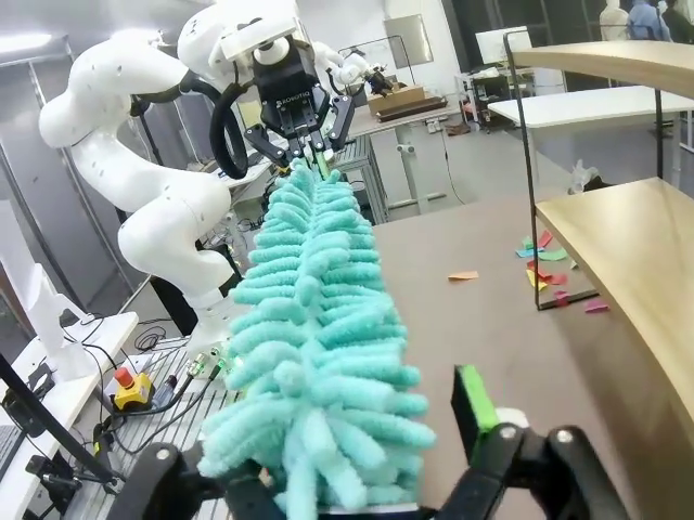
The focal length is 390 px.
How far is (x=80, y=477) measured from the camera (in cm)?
49.7

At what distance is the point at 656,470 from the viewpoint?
25.0cm

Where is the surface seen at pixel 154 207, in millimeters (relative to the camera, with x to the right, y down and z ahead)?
(-340, -110, 624)

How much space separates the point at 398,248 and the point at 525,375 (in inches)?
16.10

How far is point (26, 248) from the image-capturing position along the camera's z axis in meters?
0.963

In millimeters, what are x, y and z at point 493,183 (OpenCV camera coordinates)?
(1242, -735, 3102)

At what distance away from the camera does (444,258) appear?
69.1cm

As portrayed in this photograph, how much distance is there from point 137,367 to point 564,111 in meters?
1.808

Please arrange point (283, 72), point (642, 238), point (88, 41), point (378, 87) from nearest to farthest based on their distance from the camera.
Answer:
point (642, 238) → point (283, 72) → point (378, 87) → point (88, 41)

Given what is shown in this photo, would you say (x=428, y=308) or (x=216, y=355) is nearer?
(x=428, y=308)

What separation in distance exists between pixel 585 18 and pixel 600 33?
0.368 meters

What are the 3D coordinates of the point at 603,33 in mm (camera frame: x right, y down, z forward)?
(3658, -3393, 3948)

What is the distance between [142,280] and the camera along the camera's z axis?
11.915ft

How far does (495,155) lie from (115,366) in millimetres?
3828

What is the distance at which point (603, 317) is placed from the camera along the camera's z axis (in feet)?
1.449

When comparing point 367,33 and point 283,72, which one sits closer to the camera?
point 283,72

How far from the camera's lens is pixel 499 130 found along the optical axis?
4.490 meters

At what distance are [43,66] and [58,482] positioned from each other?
3.750 m

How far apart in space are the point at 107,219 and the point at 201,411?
330.9 cm

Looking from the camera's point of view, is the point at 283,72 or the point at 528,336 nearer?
the point at 283,72

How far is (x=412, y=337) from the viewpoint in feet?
1.768

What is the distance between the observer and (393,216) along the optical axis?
3083 millimetres

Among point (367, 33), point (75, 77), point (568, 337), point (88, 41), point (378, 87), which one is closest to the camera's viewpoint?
point (568, 337)
